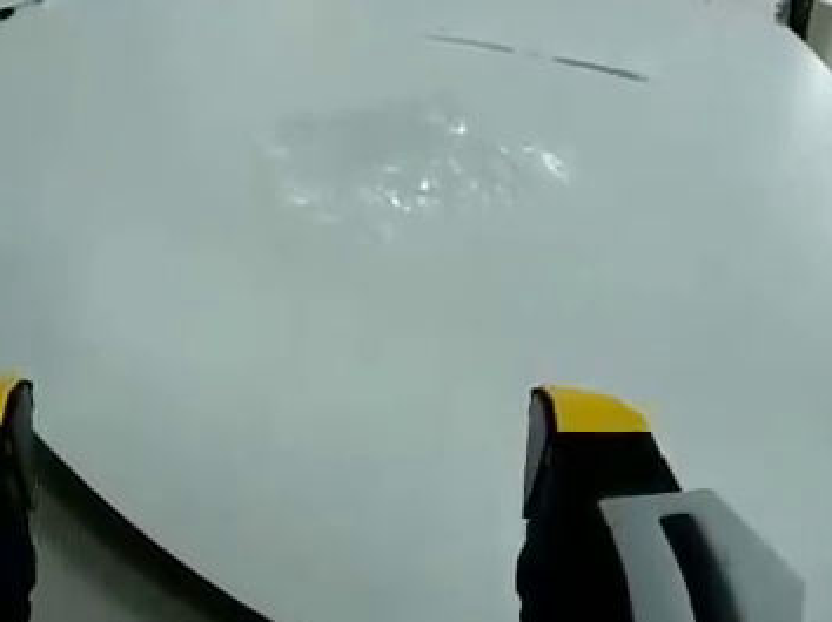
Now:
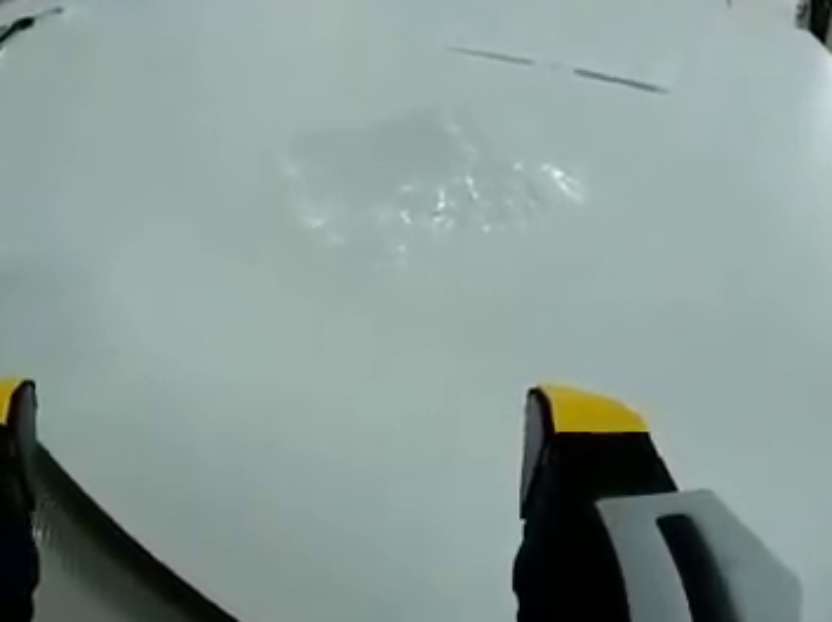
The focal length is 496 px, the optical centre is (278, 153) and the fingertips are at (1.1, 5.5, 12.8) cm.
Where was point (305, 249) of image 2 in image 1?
[290, 236]
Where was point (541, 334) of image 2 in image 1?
[529, 320]
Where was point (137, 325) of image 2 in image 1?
[124, 310]
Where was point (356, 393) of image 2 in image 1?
[347, 378]
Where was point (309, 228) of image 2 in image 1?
[294, 209]
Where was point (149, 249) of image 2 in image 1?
[134, 234]
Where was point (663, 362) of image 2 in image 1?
[651, 348]
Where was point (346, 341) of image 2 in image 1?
[336, 325]
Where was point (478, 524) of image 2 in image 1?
[474, 511]
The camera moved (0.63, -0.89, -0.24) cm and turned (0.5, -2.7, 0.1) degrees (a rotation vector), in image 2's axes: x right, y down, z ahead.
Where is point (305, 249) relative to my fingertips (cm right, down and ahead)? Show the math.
Same point in image 1: (290, 236)
Lens distortion: too large to triangulate
Depth ≈ 31.5 cm
Right of the camera = (x - centre x) · depth / focal length = (305 - 278) · 31.5 / 496 = 1.7 cm
Down from the camera = (y - centre y) · depth / focal length = (249 - 153) · 31.5 / 496 = 6.1 cm
From the fingertips = (right, down, depth) - fingertips = (1.7, 6.1, 31.5) - (1.1, 5.5, 12.8) = (0.6, 0.6, 18.7) cm
Between the fingers? no
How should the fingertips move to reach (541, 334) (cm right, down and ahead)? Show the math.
Same point in image 1: (529, 320)
Lens distortion: too large to triangulate
Depth ≈ 22.7 cm
Right of the camera ≈ 14.2 cm
Down from the camera ≈ 9.8 cm
From the fingertips = (right, down, depth) - fingertips = (14.2, 9.8, 22.7) - (1.1, 5.5, 12.8) = (13.1, 4.3, 9.9) cm
Between the fingers? no
